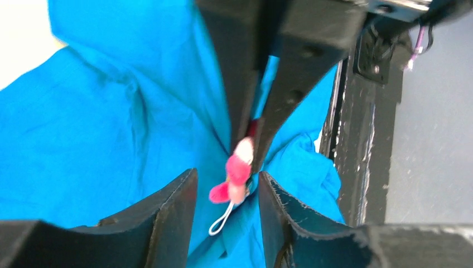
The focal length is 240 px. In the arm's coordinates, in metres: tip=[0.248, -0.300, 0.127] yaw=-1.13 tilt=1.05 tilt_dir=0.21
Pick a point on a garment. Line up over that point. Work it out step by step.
Garment: pixel (114, 115)
Where the gripper would land: (227, 174)
Offset right in the image ≈ -0.078 m
Offset up in the image ≈ 0.055 m
Image right, in the arm's axes = (cos(yaw), sin(yaw)) = (cos(-1.13), sin(-1.13)) = (0.427, -0.904)
Image up, in the arm's axes = (-sin(yaw), cos(yaw)) = (0.904, 0.427)
Move = offset right × image right + offset up × image up = -0.078 × (0.427, -0.904) + 0.055 × (0.904, 0.427) = (0.016, 0.094) m
New position = tip + move = (0.248, -0.300) + (0.016, 0.094) = (0.264, -0.206) m
Distance to move = √(0.016² + 0.094²) = 0.095 m
Lined up already (within 0.02 m)? 0.095 ≥ 0.02, so no
